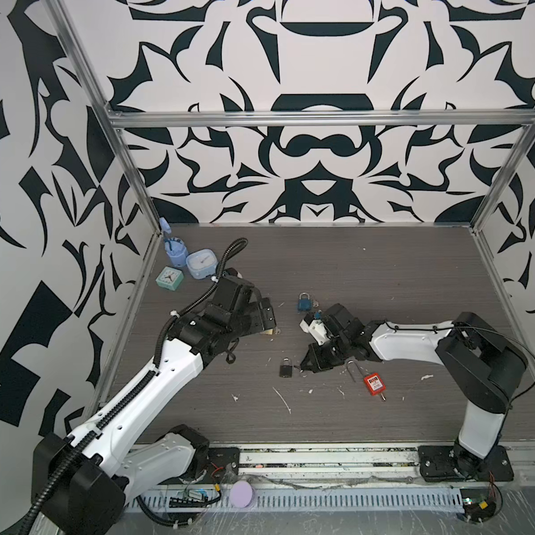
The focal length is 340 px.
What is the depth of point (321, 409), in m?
0.842
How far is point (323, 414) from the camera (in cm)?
83.1
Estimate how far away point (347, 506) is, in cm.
71.3
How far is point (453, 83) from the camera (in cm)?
90.3
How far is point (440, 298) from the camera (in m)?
1.048
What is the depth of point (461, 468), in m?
0.678
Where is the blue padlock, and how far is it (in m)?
(304, 305), 1.017 m
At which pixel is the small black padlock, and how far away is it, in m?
(286, 369), 0.888 m
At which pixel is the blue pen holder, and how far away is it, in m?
(177, 250), 1.061 m
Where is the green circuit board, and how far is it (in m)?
(195, 498), 0.717 m
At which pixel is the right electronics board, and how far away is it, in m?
(479, 504), 0.717 m
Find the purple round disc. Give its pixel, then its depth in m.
(242, 495), 0.643 m
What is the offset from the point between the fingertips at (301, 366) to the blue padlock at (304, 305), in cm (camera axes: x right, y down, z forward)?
0.9, -14.5, 12.9
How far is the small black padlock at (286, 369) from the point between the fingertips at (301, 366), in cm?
4.0
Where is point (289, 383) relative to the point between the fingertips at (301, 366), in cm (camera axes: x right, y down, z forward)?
-3.1, 4.0, -0.8
